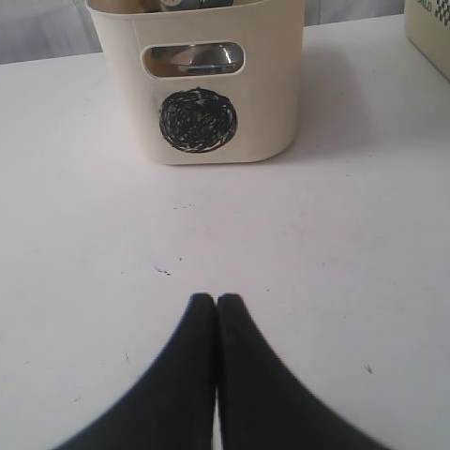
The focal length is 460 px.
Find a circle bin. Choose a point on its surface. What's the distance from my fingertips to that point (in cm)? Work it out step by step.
Where the fingertips would meet: at (215, 327), depth ≈ 12.0 cm
Circle bin: at (207, 79), depth ≈ 36.3 cm
Forward = object depth - fingertip depth = 36.3 - 12.0 = 24.3 cm
Right of the fingertips ≈ -0.3 cm
Down from the fingertips ≈ -13.0 cm
Total distance = √(forward² + right² + down²) = √(24.3² + (-0.3)² + (-13.0)²) = 27.6 cm
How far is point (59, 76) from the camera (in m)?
0.64
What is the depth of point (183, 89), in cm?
37.2
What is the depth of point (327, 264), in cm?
32.0
